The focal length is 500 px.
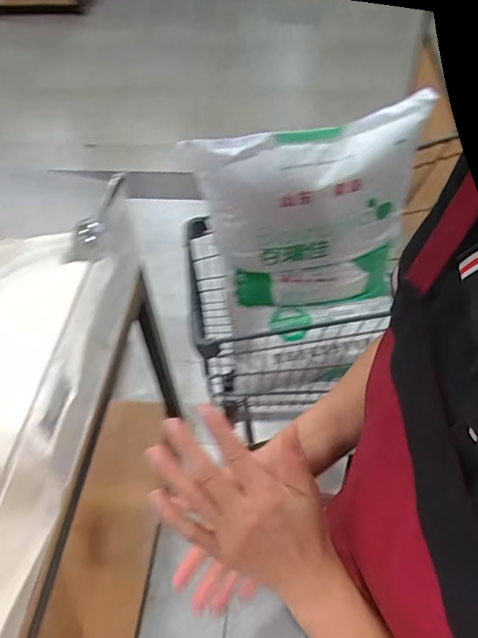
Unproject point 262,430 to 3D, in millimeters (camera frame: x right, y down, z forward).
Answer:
(70, 334, 1485)

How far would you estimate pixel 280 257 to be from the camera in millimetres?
982

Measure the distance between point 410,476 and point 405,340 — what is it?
8.7 cm

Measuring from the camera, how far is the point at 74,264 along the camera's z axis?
2.936 feet

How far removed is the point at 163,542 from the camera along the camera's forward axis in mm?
1298

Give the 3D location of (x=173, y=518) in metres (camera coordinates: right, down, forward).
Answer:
(-0.045, 0.137, 0.342)

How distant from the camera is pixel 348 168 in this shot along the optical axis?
2.854ft

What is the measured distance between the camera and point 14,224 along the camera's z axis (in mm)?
1270

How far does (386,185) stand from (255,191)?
255 mm

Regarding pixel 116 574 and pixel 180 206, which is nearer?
pixel 116 574

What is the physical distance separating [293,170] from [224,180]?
0.396ft

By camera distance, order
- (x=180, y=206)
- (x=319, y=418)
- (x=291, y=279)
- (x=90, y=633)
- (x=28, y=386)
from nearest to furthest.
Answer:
(x=319, y=418) → (x=28, y=386) → (x=291, y=279) → (x=90, y=633) → (x=180, y=206)

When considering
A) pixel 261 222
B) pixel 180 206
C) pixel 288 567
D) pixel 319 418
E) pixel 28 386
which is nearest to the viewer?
pixel 288 567

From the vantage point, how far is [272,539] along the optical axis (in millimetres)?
342

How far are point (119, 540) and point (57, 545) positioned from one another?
2.115 feet

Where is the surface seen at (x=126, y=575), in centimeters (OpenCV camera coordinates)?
(-28.4, 64.6, 125.1)

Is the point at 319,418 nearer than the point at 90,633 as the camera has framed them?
Yes

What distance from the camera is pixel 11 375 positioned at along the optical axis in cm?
83.8

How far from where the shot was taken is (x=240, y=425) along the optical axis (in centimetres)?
155.5

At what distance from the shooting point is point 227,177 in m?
0.843

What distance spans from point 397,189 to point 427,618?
0.824 metres

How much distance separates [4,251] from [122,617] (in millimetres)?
909

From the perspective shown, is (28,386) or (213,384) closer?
(28,386)
